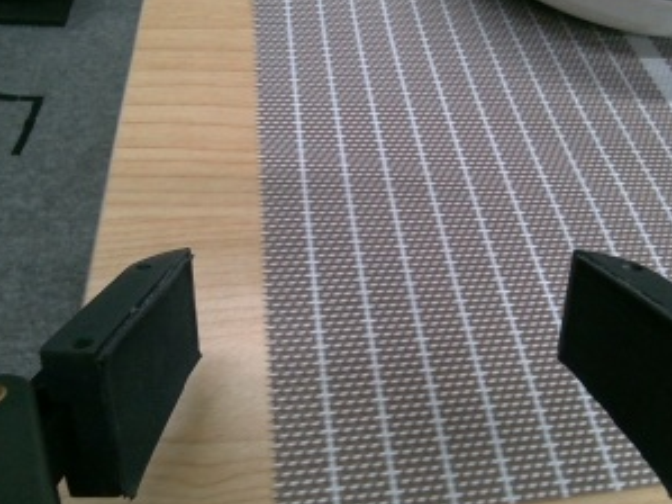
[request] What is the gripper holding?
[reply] Nothing, it's empty.
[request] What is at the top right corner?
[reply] It is the edge of a smooth, rounded white object, perhaps a bowl or plate.
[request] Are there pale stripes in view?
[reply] Yes, there are.
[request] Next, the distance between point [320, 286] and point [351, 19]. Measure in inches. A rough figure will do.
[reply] Just about 4 inches.
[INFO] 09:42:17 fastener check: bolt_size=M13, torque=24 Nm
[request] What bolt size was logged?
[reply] M13
